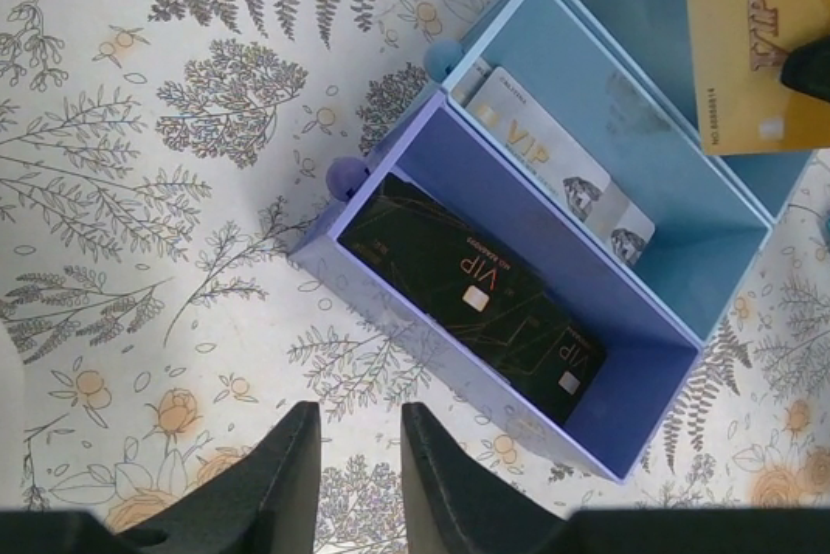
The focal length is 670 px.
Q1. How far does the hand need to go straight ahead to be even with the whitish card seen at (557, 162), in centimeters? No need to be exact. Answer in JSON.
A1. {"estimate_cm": 20}

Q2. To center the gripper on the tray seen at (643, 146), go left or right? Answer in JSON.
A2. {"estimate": "right"}

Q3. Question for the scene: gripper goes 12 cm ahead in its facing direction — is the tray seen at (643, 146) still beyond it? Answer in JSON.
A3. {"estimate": true}

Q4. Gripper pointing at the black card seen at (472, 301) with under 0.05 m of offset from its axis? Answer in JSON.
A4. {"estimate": false}

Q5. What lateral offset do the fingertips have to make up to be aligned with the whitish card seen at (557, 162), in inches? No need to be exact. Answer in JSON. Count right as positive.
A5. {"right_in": 4}

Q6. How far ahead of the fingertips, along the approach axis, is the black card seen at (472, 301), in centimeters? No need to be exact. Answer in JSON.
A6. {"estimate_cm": 13}

